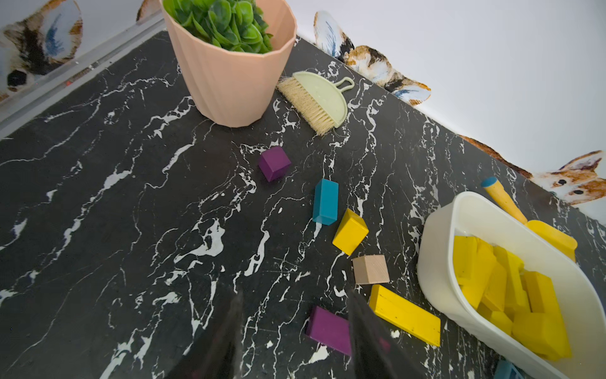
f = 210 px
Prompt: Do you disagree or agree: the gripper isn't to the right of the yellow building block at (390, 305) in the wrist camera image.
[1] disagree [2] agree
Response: 2

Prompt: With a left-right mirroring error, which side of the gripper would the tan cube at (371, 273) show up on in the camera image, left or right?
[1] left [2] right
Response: 1

